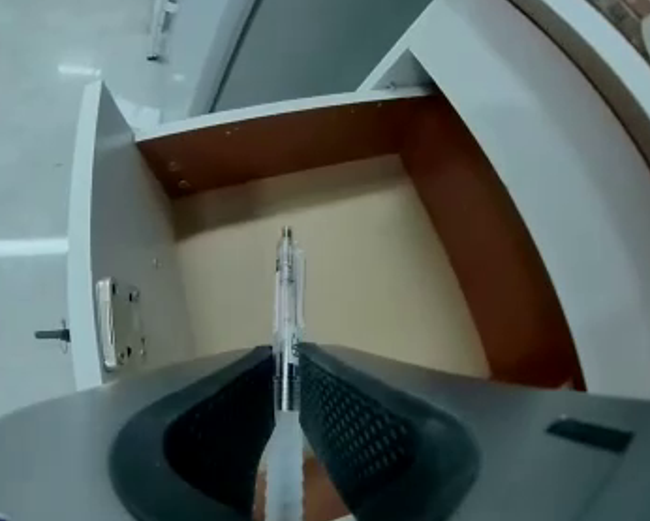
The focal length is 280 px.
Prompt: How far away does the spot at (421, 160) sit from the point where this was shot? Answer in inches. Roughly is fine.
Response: roughly 11 inches

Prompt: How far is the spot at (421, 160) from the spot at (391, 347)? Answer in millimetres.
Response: roughly 186 millimetres

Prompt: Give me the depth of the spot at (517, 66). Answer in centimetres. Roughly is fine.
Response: roughly 13 centimetres

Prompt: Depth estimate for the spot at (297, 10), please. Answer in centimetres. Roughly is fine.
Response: roughly 36 centimetres

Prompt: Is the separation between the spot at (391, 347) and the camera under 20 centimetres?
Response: nope

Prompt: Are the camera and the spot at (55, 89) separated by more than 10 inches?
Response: yep

